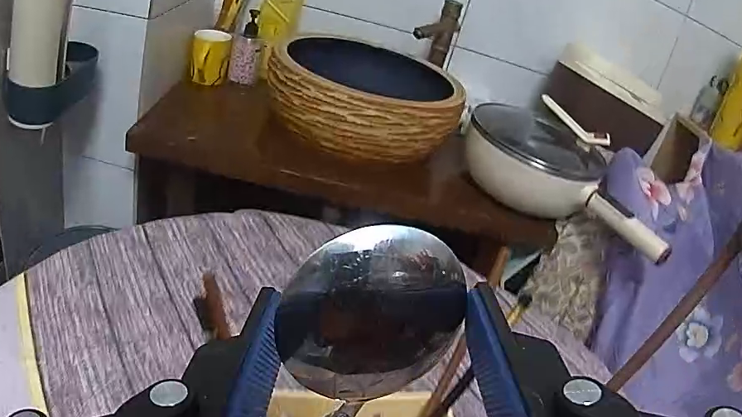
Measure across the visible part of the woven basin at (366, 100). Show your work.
True span: about 36.6 cm
Edge pixels: (263, 74), (454, 131)
Span in pixels = sqrt((454 - 263)^2 + (131 - 74)^2) = 199 px
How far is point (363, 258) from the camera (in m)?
0.11
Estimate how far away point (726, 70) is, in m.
1.22
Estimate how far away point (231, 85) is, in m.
1.09
